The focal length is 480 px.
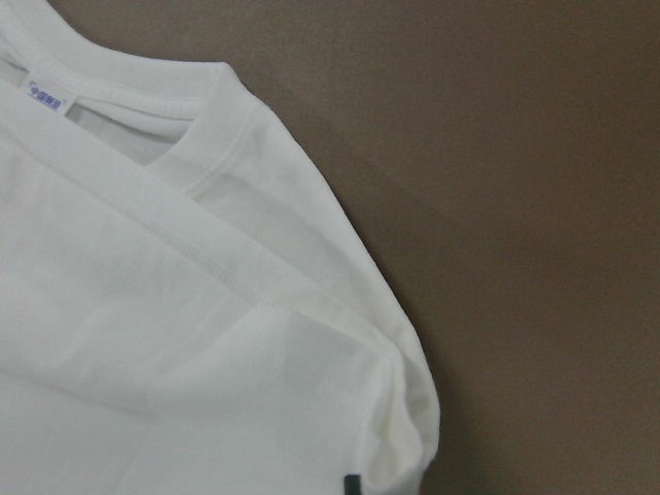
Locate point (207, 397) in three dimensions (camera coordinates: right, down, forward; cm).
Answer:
(-5.4, 6.7, 20.9)

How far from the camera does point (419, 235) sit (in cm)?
21.0

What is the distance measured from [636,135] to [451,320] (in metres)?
0.108

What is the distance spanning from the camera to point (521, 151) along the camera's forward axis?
0.204m

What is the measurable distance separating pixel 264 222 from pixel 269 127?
4.4 centimetres

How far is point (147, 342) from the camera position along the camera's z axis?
0.224 m

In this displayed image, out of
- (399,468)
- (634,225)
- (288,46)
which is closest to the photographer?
(399,468)

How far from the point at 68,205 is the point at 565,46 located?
0.241 m

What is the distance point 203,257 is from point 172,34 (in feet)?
0.362

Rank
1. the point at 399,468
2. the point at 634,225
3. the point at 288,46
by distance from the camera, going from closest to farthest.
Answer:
the point at 399,468
the point at 634,225
the point at 288,46

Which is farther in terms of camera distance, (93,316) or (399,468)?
(93,316)

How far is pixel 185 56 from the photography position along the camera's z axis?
0.230 m

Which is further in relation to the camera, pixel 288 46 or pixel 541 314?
pixel 288 46

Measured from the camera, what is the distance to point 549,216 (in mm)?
201

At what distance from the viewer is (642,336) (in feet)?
0.636

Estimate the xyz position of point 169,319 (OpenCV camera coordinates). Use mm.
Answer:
(-76, 34, 224)

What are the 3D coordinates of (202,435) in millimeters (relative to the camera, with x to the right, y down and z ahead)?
(-58, 85, 214)

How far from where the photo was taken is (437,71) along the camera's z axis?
0.211 meters

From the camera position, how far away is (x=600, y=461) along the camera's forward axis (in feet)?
0.640

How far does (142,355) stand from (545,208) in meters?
0.191

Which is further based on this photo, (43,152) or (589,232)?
(43,152)

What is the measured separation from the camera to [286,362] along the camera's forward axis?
194 mm

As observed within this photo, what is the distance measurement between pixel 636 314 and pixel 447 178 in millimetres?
95
